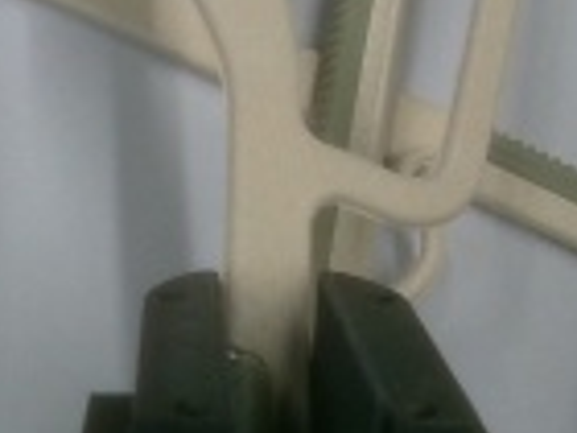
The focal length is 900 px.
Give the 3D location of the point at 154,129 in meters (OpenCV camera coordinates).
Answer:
(-0.023, -0.015, 0.153)

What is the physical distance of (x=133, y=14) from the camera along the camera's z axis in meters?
0.154

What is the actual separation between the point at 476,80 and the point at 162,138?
0.055 m

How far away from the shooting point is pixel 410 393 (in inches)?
3.00

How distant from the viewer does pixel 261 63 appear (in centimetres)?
10.0

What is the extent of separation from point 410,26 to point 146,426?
4.41 inches

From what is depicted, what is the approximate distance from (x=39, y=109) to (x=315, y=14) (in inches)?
2.02

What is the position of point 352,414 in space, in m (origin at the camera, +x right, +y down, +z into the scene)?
(0.005, 0.018, 0.080)

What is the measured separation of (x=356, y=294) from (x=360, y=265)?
5.3 centimetres

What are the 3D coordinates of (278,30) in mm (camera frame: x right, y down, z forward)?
(-2, -20, 101)

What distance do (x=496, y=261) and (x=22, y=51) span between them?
88mm

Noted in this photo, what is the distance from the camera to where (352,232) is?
0.142m

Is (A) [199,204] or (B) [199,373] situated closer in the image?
(B) [199,373]

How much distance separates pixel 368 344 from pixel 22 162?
3.34 inches

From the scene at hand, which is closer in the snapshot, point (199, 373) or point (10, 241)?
point (199, 373)

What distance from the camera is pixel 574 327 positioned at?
0.516ft

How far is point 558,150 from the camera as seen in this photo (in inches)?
6.48

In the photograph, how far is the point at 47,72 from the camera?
0.152 metres

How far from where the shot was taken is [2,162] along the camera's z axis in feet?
0.482

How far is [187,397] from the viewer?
7.3 cm
